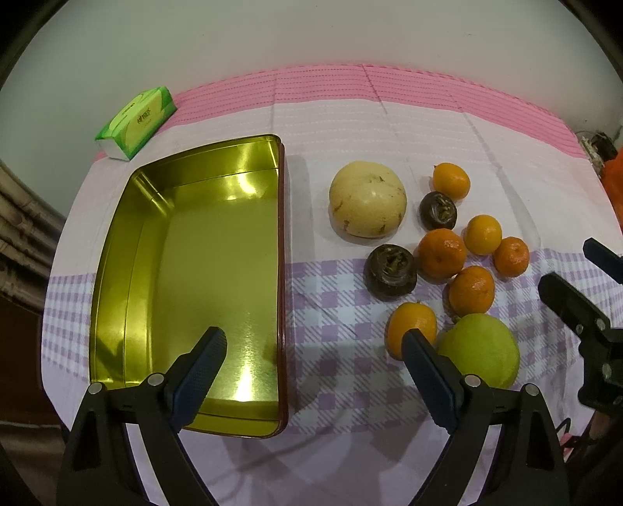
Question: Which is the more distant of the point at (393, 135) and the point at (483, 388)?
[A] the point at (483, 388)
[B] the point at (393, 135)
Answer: [B]

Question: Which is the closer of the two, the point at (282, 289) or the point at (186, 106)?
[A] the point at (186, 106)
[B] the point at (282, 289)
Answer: [B]

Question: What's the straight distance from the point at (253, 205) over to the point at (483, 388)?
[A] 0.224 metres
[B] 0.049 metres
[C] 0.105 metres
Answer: [A]

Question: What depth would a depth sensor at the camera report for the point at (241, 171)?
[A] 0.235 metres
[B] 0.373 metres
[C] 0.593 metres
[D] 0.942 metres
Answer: [A]

